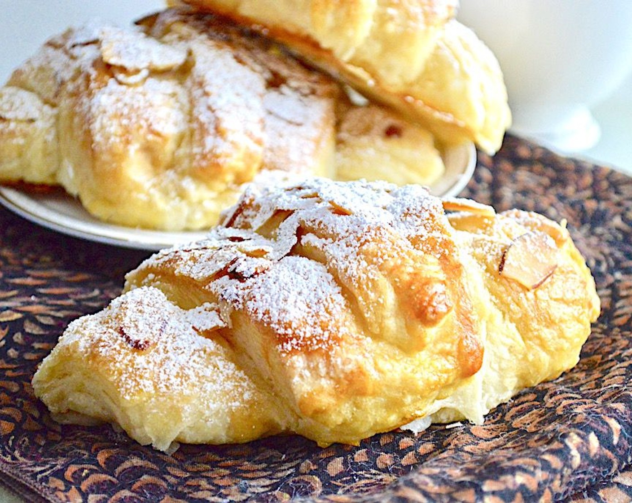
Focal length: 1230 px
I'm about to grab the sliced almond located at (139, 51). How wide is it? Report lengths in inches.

0.5 inches

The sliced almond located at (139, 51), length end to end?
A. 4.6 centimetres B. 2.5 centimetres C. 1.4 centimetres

B.

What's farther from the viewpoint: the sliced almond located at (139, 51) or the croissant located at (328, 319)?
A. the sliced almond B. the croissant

A.

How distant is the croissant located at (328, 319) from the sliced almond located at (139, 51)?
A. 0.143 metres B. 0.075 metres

A.

